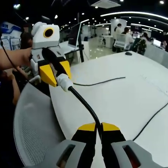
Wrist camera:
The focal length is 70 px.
Quick one: depth of the surface at column 49, row 39, in mm? Format: JSON
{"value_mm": 144}
How much distance separates the camera from the gland seen at column 63, row 83, in mm? Format: JSON
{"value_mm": 113}
camera to the surface at column 117, row 55 longer than camera to the surface at column 64, row 97? Format: JSON
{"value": true}
How far is it from the surface at column 55, row 102 over to the gland seen at column 63, row 83, in mm? Format: JSON
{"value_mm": 293}
Identify the one closer to the camera: the surface at column 127, row 85 or the surface at column 40, row 50. Format: JSON
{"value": "surface at column 40, row 50"}
